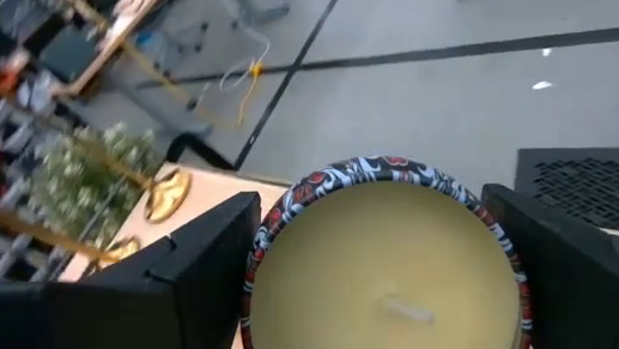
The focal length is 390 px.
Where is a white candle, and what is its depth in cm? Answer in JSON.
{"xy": [386, 276], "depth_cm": 8.3}
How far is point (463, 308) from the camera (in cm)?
8.2
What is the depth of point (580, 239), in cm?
7.1
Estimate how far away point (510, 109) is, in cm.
148.4
